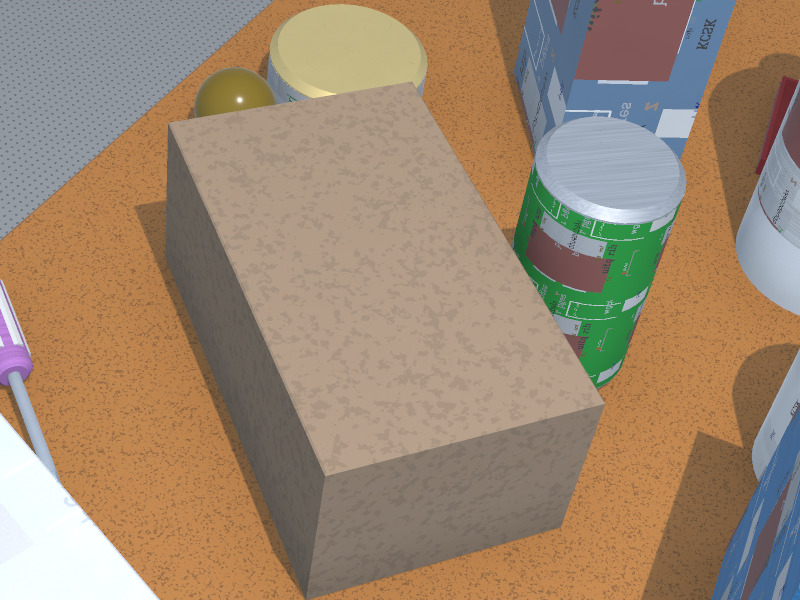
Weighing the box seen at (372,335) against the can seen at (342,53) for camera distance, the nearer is the box.
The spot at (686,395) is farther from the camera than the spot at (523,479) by 106 millimetres.
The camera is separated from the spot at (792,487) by 532 millimetres.
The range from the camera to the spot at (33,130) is 1949 millimetres.
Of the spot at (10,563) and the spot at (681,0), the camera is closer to the spot at (10,563).
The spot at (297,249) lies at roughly 651 millimetres from the camera.
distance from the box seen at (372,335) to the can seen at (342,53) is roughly 250 millimetres
